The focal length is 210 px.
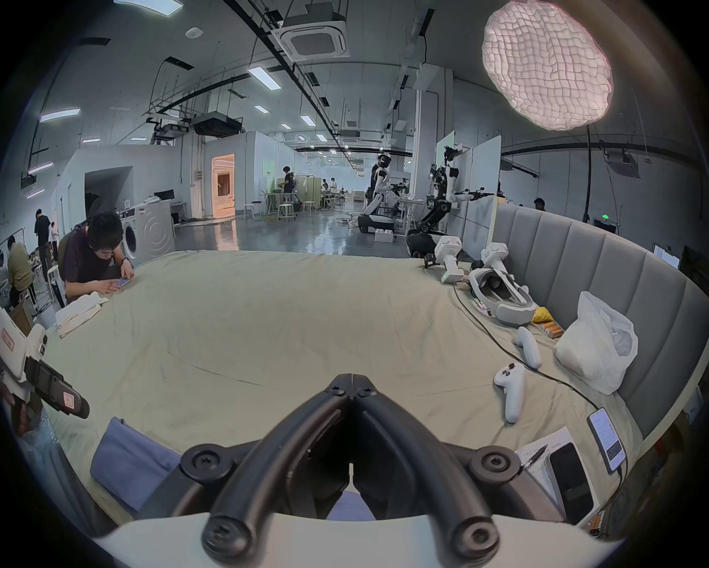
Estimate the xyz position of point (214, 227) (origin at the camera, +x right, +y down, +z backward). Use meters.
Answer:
(-3.711, -1.510, -4.617)

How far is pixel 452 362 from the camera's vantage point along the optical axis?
392 mm

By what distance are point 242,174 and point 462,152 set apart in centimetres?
625.4

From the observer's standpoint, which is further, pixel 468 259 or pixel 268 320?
pixel 468 259

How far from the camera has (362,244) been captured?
3306 millimetres

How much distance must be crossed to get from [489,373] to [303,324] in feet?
1.43

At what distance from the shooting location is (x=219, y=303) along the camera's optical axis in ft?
1.76

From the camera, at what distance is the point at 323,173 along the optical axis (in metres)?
6.17

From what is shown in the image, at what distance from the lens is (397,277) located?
0.80 m

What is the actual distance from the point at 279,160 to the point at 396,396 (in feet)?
24.52

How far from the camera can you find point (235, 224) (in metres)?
4.89

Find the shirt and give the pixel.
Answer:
[131,460]

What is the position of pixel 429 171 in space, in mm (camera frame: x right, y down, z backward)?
(2033, -3055, -4945)

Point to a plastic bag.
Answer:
(594,346)

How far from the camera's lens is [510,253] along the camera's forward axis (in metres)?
0.78

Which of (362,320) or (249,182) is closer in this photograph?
(362,320)

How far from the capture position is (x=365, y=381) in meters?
0.10

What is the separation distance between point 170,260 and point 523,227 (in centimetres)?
175.2

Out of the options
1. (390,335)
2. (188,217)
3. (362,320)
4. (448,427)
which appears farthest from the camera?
(188,217)

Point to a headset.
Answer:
(499,297)
